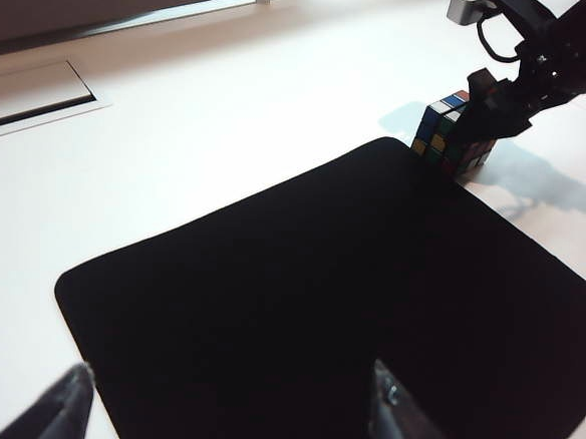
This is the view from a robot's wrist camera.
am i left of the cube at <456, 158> yes
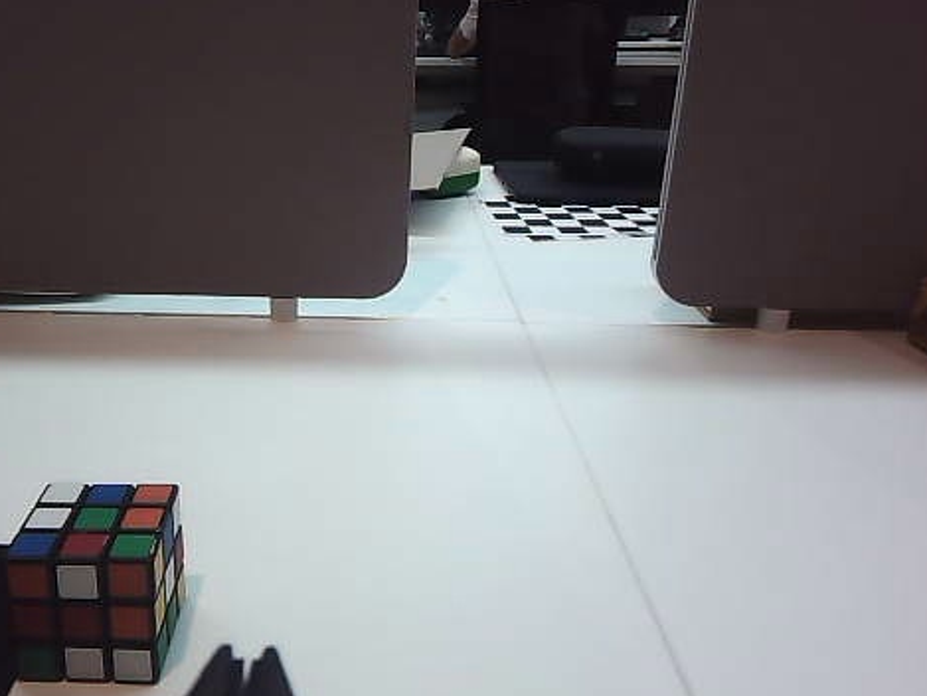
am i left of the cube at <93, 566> no
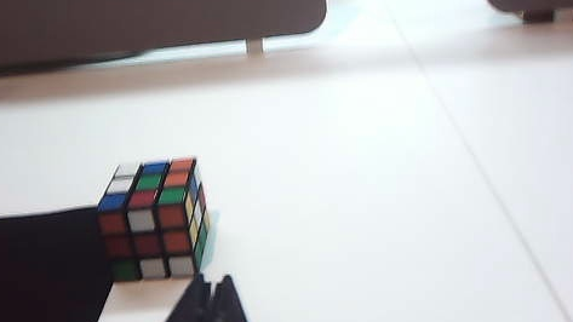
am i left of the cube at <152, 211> no
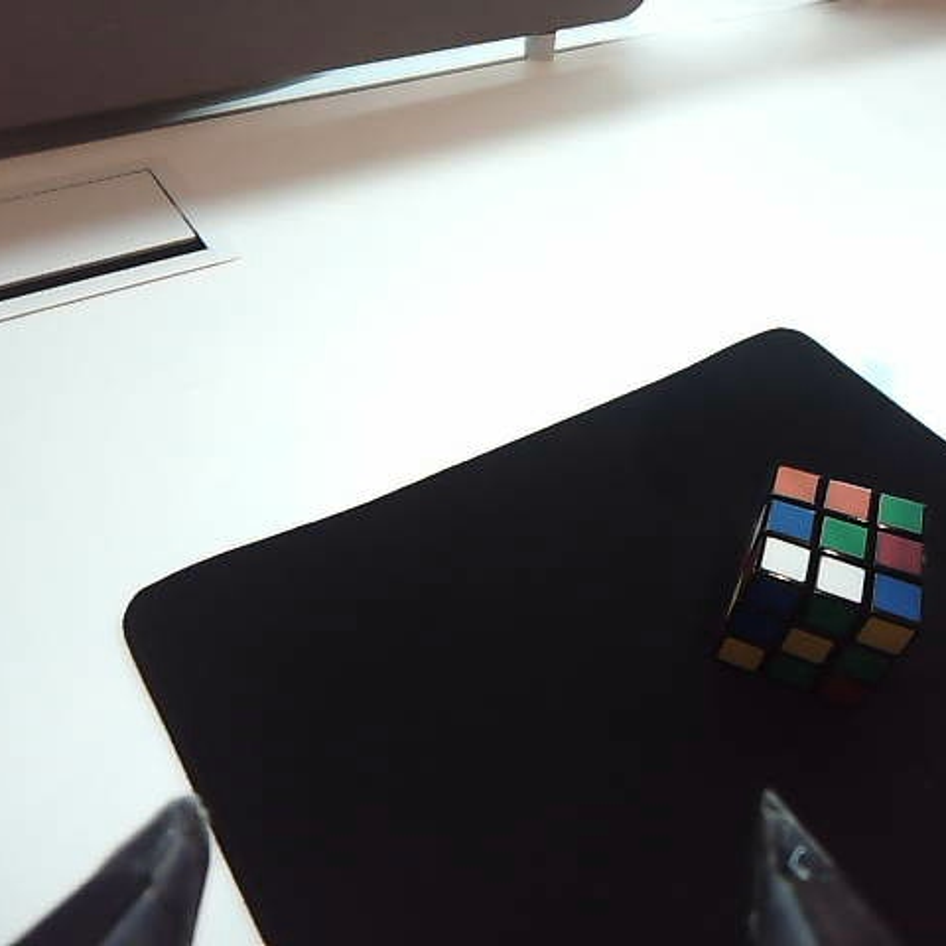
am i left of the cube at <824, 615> yes
